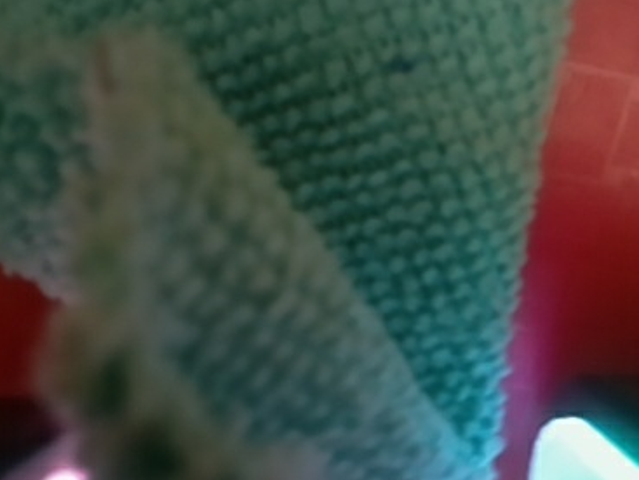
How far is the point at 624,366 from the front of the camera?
3.27 inches

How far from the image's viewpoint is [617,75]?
0.072 metres

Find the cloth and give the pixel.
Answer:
[314,112]

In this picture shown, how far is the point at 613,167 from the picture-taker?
0.076m

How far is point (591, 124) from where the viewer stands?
7.4 cm

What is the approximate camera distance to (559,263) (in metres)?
0.079

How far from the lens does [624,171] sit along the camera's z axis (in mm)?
76

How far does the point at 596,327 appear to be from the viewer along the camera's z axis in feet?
0.270

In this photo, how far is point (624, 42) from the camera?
71mm
